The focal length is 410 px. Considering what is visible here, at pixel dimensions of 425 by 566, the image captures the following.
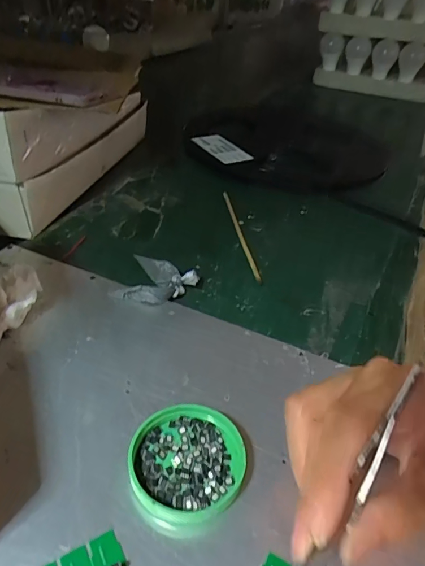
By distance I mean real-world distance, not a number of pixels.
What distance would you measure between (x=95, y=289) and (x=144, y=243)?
3.57 inches

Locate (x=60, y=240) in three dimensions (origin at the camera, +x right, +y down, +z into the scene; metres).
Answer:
(-0.155, -0.044, 0.421)

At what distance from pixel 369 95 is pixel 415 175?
0.473 metres

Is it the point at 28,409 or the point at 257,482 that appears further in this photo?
the point at 28,409

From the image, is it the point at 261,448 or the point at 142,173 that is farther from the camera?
the point at 142,173

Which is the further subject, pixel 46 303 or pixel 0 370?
pixel 46 303

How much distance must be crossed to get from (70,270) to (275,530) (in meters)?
0.269

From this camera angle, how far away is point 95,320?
0.326 metres

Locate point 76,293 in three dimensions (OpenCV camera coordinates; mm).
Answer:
(-117, 9, 353)

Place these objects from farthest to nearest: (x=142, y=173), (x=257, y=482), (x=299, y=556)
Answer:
1. (x=142, y=173)
2. (x=257, y=482)
3. (x=299, y=556)

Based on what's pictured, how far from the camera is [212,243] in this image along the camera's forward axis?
436 millimetres

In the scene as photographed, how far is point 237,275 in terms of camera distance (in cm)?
39.4

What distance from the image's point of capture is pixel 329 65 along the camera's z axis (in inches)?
39.89

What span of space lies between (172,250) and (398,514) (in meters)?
0.306

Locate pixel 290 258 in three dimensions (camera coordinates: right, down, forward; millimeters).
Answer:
(80, -25, 424)

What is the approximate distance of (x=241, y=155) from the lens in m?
0.593

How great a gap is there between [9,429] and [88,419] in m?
0.046

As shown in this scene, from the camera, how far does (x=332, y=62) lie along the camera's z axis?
3.292 ft

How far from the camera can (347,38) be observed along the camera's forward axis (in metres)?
0.965

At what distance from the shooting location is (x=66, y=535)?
0.205 meters

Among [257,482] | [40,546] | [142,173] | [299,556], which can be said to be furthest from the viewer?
[142,173]

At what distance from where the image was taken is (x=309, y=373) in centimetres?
29.9

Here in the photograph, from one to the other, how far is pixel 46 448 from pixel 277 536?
138mm
